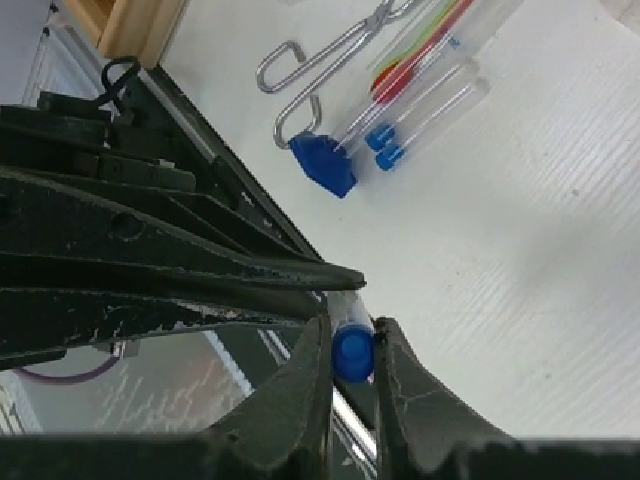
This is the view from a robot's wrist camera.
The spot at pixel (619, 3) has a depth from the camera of 0.291 metres.
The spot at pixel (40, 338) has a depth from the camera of 0.166 metres.
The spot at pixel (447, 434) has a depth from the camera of 0.075 metres.
